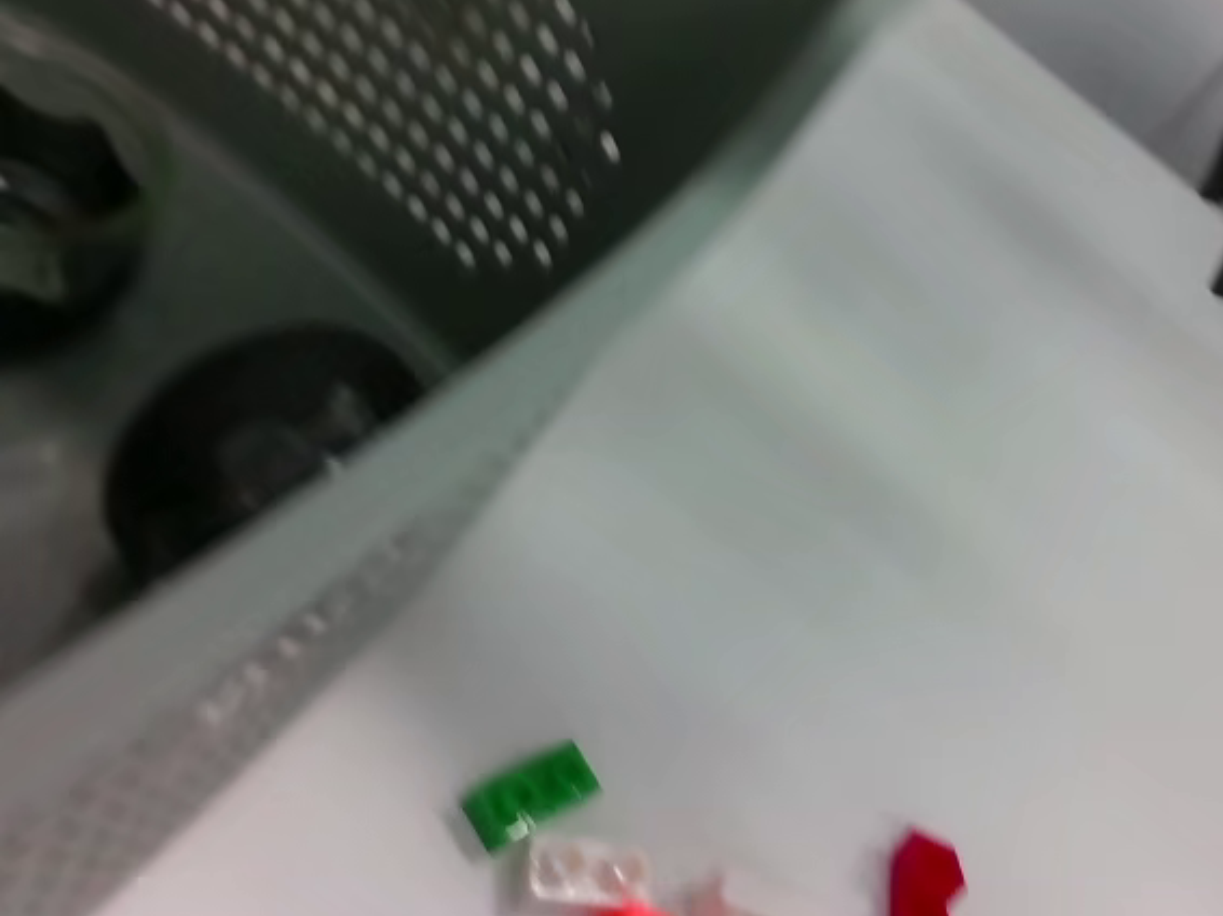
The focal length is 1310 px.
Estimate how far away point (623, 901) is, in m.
0.308
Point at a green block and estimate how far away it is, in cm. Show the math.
Location: (549, 783)
Opposite edges: (473, 828), (584, 762)
Apparent size = sqrt((584 - 473)**2 + (828 - 762)**2) = 129 px
Physical size ~ 3.1 cm
Depth = focal length * physical size / apparent size = 1310 * 3.1 / 129 = 31.5 cm
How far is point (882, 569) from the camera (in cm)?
44.4
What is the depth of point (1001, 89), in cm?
75.3
